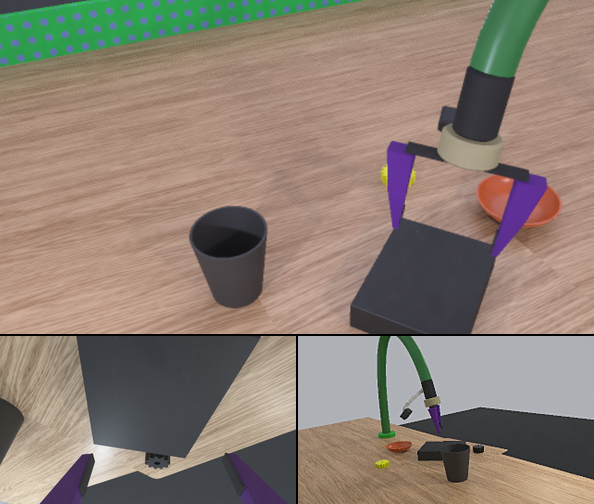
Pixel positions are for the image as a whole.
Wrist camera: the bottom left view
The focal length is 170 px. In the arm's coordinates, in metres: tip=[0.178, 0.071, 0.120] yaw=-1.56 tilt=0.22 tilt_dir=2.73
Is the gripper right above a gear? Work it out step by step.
Gear: pixel (157, 460)
Where the gripper would land: (161, 408)
Gap right in the picture ≈ 0.003 m
Gap up in the picture ≈ -0.132 m
Picture right, in the arm's axes = (cos(yaw), sin(yaw)) = (cos(-1.56), sin(-1.56)) = (0.011, -1.000)
Picture up, in the arm's axes = (-sin(yaw), cos(yaw)) = (1.000, 0.011)
Move = gap right · picture right + gap up · picture up = 0.003 · (0.011, -1.000) + (-0.132) · (1.000, 0.011) = (-0.132, -0.004) m
Target = tip + move = (0.178, 0.071) + (-0.132, -0.004) = (0.046, 0.067) m
Distance to move = √((-0.132)² + (-0.004)²) = 0.132 m
Lined up (within 0.02 m)? 0.132 ≥ 0.02, so no
